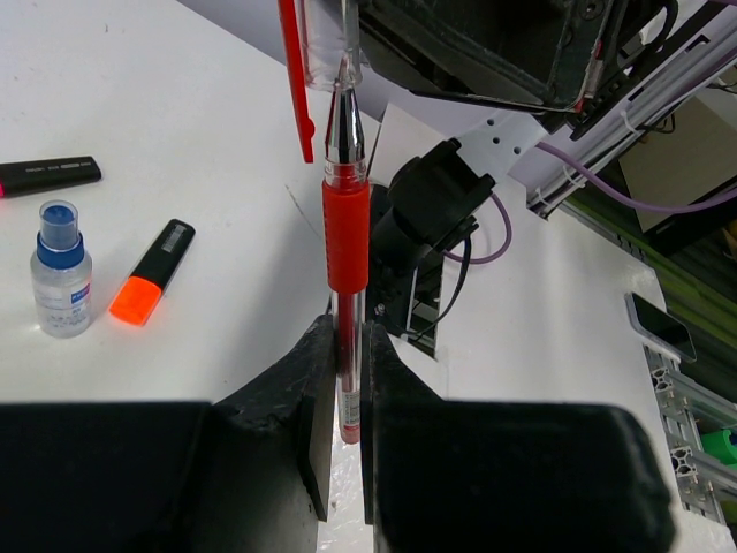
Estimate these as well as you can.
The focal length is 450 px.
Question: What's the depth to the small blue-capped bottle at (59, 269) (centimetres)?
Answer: 25.6

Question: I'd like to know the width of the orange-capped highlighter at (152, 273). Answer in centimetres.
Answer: 2.7

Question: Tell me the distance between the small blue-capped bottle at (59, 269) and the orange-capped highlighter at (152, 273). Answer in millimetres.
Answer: 106

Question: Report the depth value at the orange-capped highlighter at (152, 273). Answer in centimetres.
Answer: 36.1

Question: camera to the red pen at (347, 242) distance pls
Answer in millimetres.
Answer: 102

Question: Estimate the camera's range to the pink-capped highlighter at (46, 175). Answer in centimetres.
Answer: 36.1

